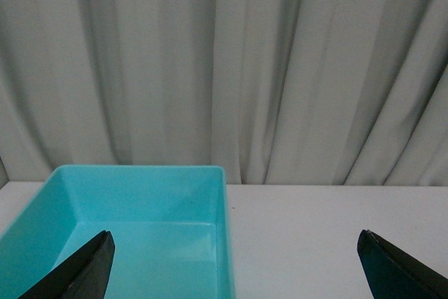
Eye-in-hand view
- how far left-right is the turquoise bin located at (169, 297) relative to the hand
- For the turquoise bin located at (169, 297): 5 cm left.
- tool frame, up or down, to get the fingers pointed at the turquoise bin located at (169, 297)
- To aim directly at the turquoise bin located at (169, 297), the end effector must shift, in its own frame, down.
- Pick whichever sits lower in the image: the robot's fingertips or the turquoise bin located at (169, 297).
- The turquoise bin located at (169, 297) is lower in the image.
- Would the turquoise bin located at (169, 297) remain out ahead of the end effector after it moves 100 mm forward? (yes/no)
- Yes
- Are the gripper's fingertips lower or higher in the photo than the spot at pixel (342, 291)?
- In the photo, the gripper's fingertips appear higher than the spot at pixel (342, 291).
